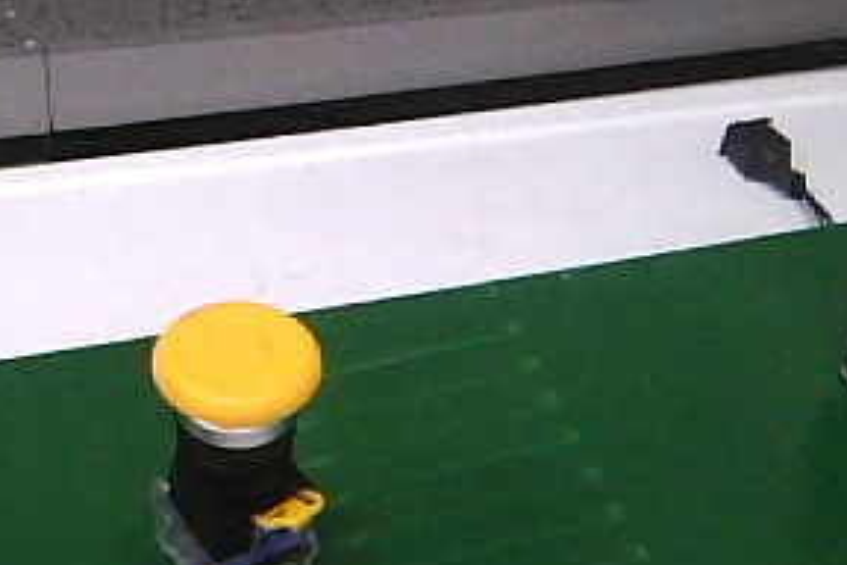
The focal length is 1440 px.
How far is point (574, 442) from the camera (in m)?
0.406
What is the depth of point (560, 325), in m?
0.438
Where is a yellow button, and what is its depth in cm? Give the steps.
Position in the image: (239, 366)
Edge pixels: (154, 366), (322, 366)
Size in the image = 322 - 154 = 168 px
Physical size: about 3.7 cm
Depth = focal length * physical size / size in the image = 1440 * 3.7 / 168 = 31.7 cm
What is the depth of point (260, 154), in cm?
60.3
